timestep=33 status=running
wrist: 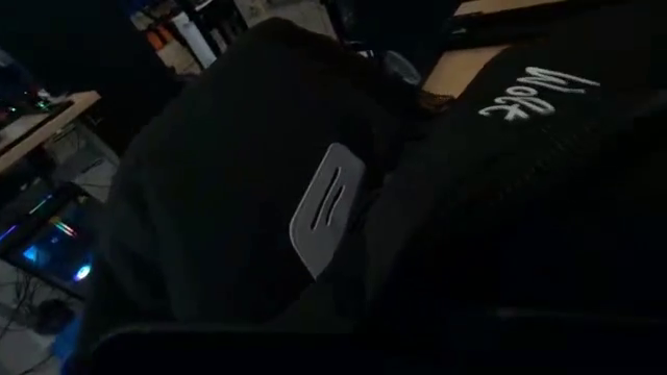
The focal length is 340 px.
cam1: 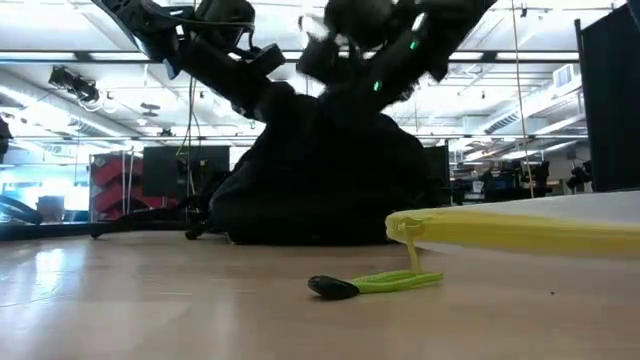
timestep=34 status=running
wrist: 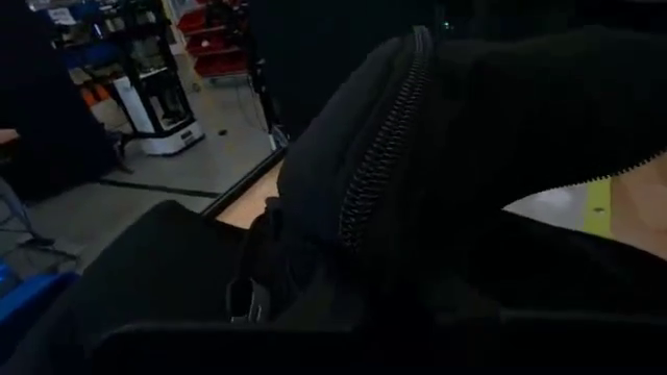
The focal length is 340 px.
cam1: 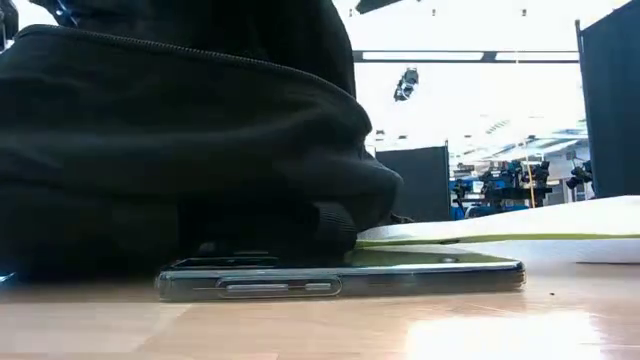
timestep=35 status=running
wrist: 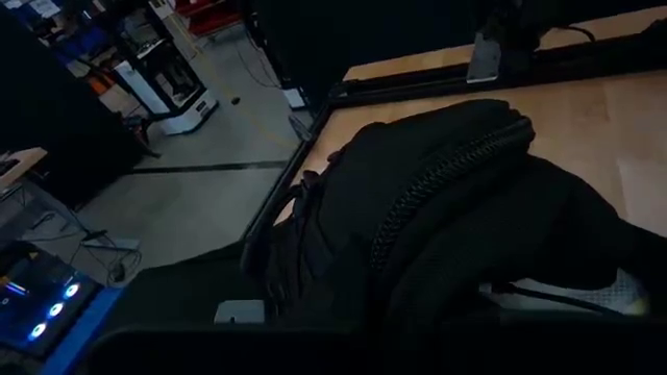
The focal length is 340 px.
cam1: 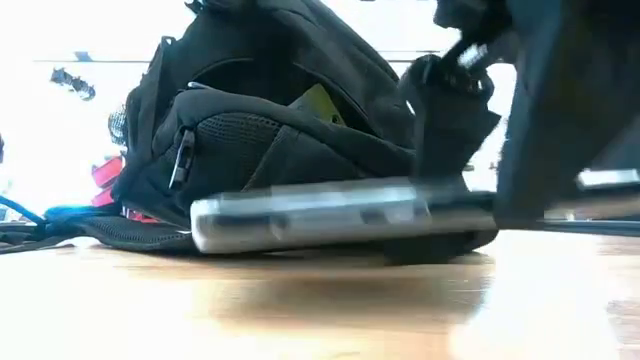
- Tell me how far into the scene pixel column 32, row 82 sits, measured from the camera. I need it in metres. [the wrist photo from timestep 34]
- Estimated at 2.69 metres.
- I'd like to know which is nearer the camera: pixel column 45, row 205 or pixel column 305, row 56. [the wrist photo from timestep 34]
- Pixel column 305, row 56, by the look of it.
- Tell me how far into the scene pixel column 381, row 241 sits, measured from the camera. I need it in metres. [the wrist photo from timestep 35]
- Approximately 0.10 metres.
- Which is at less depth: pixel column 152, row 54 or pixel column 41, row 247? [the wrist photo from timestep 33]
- It looks like pixel column 41, row 247 is nearer.
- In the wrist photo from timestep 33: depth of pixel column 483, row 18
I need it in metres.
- 0.55 metres.
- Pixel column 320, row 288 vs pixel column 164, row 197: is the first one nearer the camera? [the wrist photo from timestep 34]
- Yes
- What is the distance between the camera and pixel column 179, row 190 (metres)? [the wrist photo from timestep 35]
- About 2.78 metres.
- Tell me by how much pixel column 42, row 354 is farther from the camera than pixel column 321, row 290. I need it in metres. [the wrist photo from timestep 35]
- Looks like 1.78 metres.
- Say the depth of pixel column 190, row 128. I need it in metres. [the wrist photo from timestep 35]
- 3.49 metres or so.
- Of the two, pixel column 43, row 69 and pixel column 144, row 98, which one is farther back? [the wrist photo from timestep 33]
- It's pixel column 144, row 98.
